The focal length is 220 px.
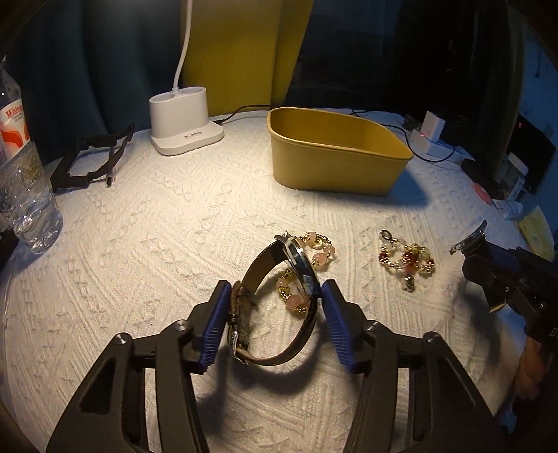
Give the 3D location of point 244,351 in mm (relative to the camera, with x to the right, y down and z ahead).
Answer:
(-17, 65, 99)

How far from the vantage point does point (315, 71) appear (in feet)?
1.221

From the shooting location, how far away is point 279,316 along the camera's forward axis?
0.421 ft

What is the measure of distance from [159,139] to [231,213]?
0.191 m

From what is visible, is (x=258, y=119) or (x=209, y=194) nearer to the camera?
(x=209, y=194)

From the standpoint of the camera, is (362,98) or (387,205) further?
(362,98)

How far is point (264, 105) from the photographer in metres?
0.384

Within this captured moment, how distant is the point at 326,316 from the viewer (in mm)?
98

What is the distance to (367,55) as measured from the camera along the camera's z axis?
372 mm

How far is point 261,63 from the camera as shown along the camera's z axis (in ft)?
0.990

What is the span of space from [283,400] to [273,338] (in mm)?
40

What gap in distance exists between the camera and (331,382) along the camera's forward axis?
0.100 m

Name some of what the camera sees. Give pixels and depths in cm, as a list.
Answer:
- brown-strap wristwatch (279, 307): 13.2 cm

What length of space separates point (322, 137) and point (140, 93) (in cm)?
31.8

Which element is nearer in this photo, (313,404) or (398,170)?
(313,404)

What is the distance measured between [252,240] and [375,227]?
0.117 metres

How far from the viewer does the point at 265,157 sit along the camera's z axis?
0.258 m

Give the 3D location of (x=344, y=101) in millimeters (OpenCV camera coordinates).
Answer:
(170, -317, 450)
